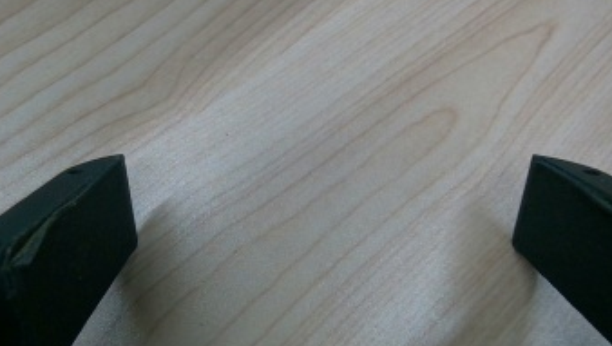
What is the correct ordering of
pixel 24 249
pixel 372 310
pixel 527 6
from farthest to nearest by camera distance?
pixel 527 6 → pixel 372 310 → pixel 24 249

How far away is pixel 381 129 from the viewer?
0.075m

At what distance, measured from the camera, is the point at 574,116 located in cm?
7.8

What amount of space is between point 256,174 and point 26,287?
0.125 feet

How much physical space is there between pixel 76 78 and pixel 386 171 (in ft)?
0.211

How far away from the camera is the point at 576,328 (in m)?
0.062

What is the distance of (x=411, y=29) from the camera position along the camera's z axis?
0.281 ft

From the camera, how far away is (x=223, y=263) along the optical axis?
6.4 centimetres

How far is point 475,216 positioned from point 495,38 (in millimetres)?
41

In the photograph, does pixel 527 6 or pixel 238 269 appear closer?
pixel 238 269

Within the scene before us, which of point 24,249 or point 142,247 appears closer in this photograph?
point 24,249

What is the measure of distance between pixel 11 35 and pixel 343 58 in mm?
72

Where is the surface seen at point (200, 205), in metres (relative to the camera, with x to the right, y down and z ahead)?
(-0.019, 0.006, 0.068)

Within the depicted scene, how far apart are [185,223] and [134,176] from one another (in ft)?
0.044

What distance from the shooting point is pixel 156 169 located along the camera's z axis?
0.231ft

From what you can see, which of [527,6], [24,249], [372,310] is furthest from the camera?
[527,6]

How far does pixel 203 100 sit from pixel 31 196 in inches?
1.41

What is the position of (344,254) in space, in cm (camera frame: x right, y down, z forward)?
(0.6, 1.3, 6.6)

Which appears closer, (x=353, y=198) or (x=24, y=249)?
(x=24, y=249)

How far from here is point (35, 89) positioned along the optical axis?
7.6cm

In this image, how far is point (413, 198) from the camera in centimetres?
7.0

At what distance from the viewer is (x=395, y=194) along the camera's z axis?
7.0 centimetres

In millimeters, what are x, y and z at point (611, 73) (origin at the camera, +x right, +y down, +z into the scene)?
(63, -21, 83)
